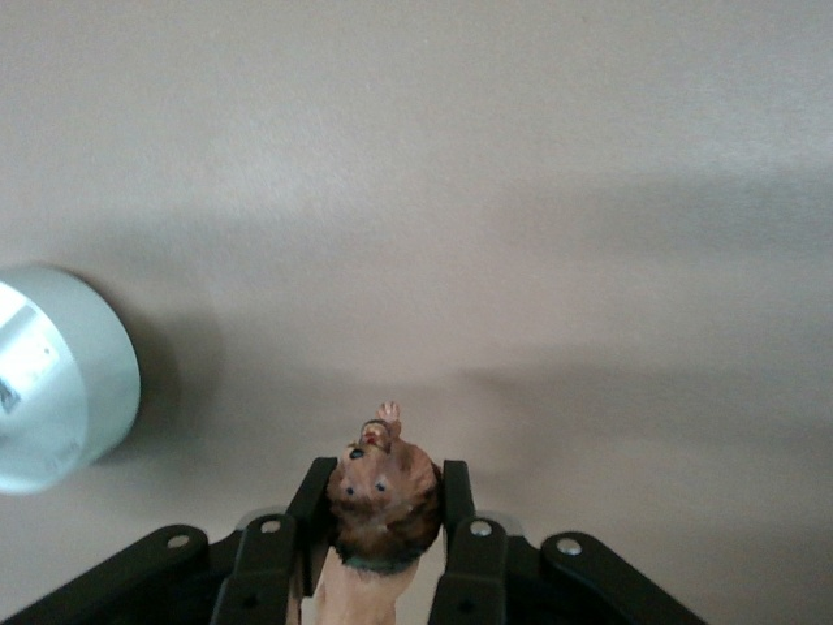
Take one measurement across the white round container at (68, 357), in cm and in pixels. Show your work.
Physical size ≈ 10.2 cm
Opposite edges: (70, 275), (70, 472)
Size in pixels = 472 - 275 = 197 px
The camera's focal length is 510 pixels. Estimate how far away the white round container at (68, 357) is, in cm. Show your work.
Distance = focal length * physical size / size in pixels = 510 * 10.2 / 197 = 26.4 cm
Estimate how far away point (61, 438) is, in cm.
25.2
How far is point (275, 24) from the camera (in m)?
0.222
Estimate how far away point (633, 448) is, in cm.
23.8
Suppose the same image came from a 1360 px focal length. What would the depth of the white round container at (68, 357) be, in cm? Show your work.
Distance = focal length * physical size / size in pixels = 1360 * 10.2 / 197 = 70.4 cm
